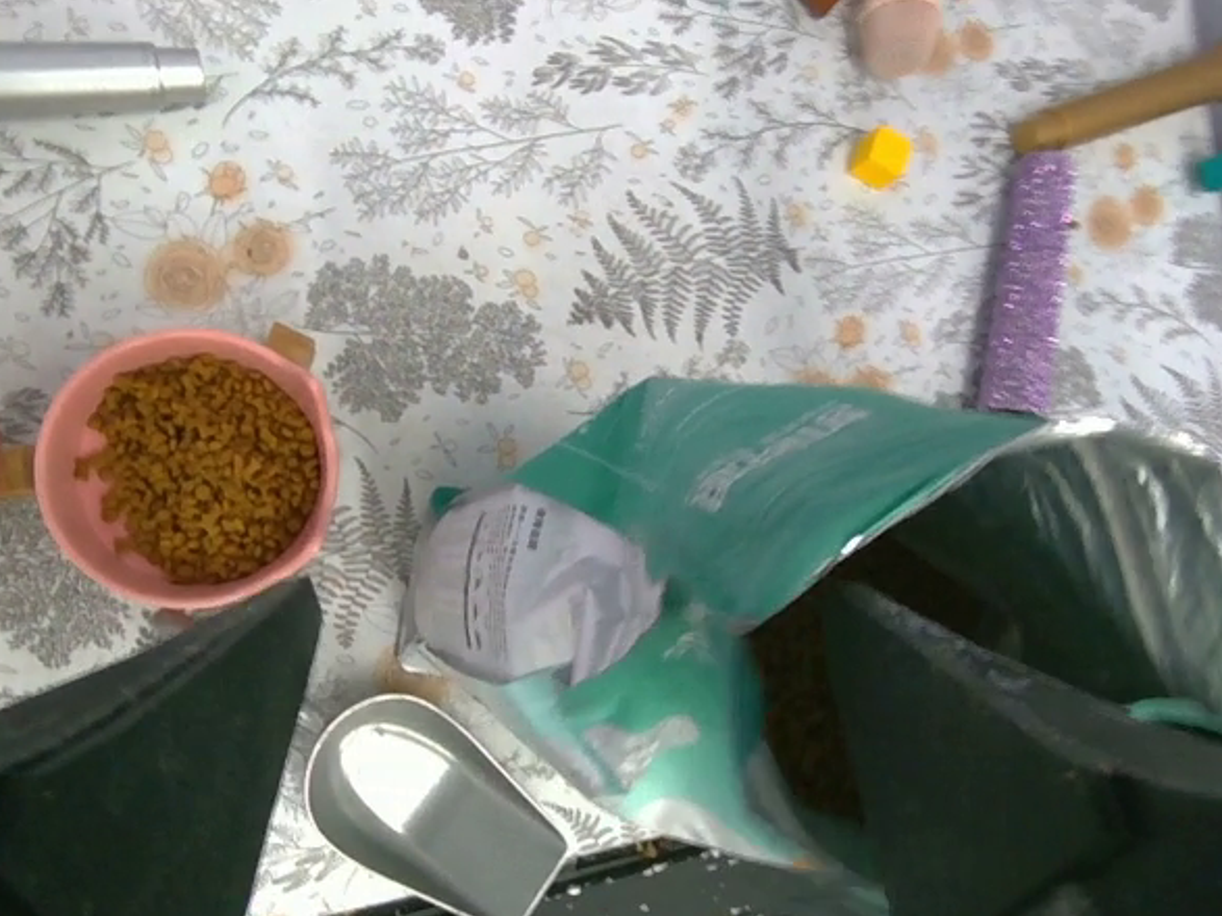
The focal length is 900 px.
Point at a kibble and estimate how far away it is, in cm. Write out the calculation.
Location: (205, 463)
Opposite edges: (147, 559), (255, 371)
Apparent span = sqrt((255 - 147)**2 + (559 - 371)**2) = 217 px
True span ~ 10.1 cm
Depth = focal length * true span / apparent span = 900 * 10.1 / 217 = 41.9 cm
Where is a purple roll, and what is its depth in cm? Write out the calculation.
Location: (1014, 390)
Opposite edges: (995, 278), (1063, 285)
Apparent span = sqrt((1063 - 995)**2 + (285 - 278)**2) = 68 px
True span ~ 4.2 cm
Depth = focal length * true span / apparent span = 900 * 4.2 / 68 = 55.6 cm
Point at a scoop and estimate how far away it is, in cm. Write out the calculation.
Location: (419, 810)
Opposite edges: (324, 735), (546, 889)
Apparent span = sqrt((546 - 324)**2 + (889 - 735)**2) = 270 px
True span ~ 13.8 cm
Depth = focal length * true span / apparent span = 900 * 13.8 / 270 = 46.0 cm
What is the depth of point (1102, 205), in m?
0.64
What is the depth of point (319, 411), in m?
0.41
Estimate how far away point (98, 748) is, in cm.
8.2
